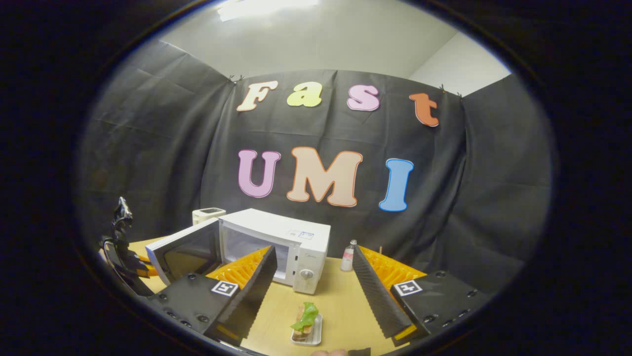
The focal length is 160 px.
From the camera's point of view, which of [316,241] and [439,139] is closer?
[316,241]

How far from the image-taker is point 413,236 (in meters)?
0.702

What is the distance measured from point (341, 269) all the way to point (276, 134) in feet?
2.843

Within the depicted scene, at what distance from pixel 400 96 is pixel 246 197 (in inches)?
44.64

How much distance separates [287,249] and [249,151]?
25.48 inches

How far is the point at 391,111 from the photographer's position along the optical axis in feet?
2.370

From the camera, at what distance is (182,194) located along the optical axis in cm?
79.2

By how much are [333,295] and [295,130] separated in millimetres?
898

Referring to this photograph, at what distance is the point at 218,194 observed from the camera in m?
0.870

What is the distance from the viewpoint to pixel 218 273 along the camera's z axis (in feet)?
0.250

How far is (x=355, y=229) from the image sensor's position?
742mm

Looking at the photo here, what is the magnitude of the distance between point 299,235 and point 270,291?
0.271 m

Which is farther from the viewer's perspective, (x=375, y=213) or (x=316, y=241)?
(x=375, y=213)

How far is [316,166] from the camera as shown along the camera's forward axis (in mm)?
774

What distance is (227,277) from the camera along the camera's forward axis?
0.074 metres

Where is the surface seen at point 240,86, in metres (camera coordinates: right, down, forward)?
(-0.586, -0.821, 0.890)

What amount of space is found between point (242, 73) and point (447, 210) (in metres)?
2.048

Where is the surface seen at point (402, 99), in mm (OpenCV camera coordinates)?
(503, -546, 708)

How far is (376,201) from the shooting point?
729 millimetres

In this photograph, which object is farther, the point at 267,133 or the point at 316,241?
the point at 267,133

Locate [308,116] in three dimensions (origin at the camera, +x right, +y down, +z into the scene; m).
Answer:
(-0.045, -0.409, 0.805)
